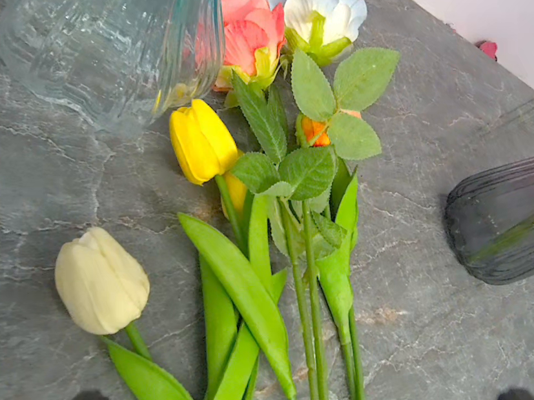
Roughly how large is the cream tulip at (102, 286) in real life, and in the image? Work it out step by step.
Actual size: about 4.4 cm
Opposite edges: (73, 240), (128, 325)
Apparent size = sqrt((128 - 73)^2 + (325 - 240)^2) = 101 px
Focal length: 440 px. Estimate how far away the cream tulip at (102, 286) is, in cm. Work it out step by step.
Depth = focal length * actual size / apparent size = 440 * 4.4 / 101 = 19.2 cm
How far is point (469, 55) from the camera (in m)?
0.655
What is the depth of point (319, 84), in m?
0.308
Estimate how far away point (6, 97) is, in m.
0.228
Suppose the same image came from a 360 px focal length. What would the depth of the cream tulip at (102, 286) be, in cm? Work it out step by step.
Depth = focal length * actual size / apparent size = 360 * 4.4 / 101 = 15.7 cm
